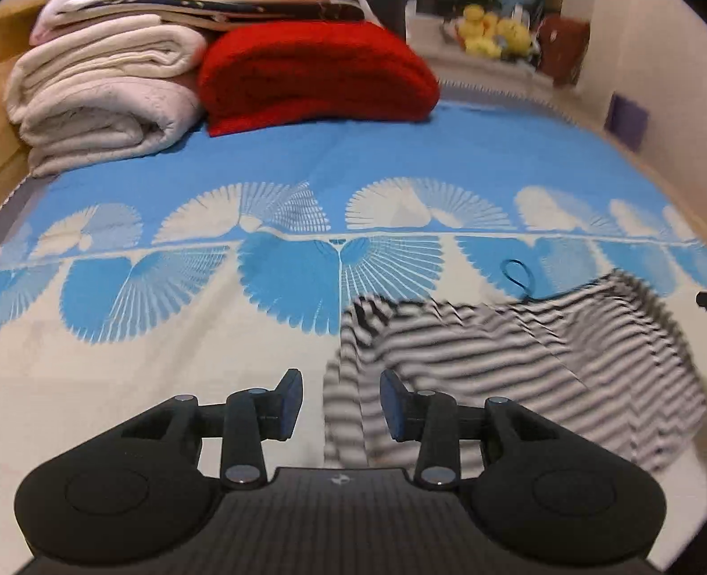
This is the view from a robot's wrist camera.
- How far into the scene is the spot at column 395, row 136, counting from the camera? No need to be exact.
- 69 centimeters
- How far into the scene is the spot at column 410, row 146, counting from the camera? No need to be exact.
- 67 centimeters
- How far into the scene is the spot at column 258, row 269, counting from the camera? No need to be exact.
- 39 centimeters
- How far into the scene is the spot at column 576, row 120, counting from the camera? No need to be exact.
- 107 centimeters
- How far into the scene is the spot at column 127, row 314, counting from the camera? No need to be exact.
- 34 centimeters
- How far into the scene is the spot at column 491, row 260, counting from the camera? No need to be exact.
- 43 centimeters
